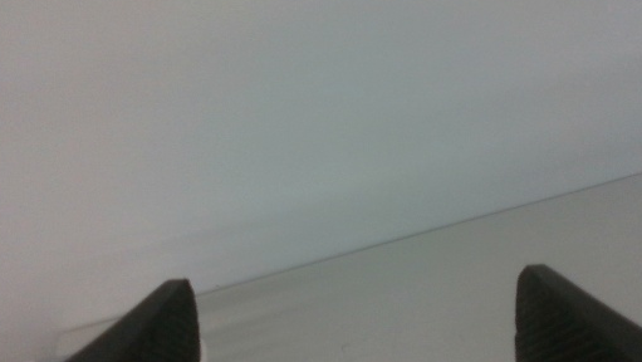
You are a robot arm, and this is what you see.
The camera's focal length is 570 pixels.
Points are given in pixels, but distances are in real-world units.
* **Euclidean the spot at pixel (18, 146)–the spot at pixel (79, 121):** 6cm
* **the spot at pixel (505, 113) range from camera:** 60cm
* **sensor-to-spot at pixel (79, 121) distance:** 52cm
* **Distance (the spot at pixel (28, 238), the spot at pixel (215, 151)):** 21cm
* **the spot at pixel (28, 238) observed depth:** 59cm
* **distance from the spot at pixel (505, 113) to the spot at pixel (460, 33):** 12cm
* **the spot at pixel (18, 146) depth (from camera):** 52cm
